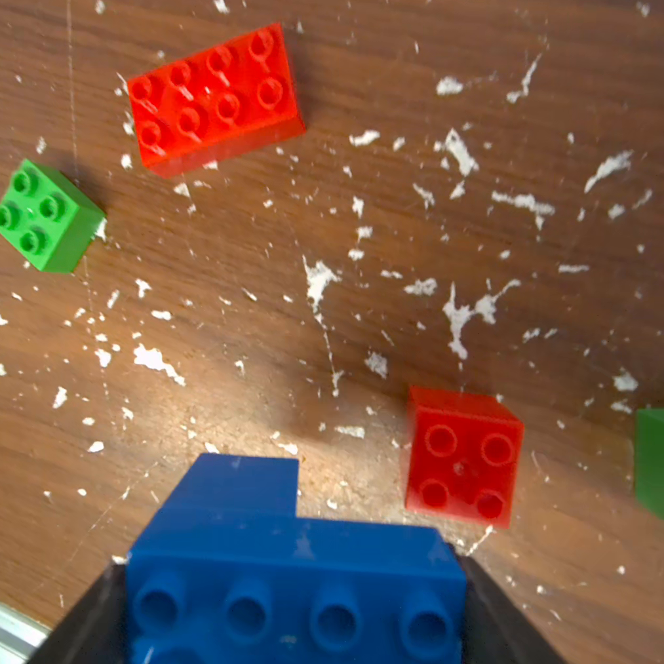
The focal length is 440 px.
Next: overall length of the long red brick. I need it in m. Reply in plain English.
Along its longest axis, the long red brick measures 0.062 metres.

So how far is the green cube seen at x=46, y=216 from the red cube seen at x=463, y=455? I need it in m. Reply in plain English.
The green cube seen at x=46, y=216 and the red cube seen at x=463, y=455 sit about 0.179 metres from each other.

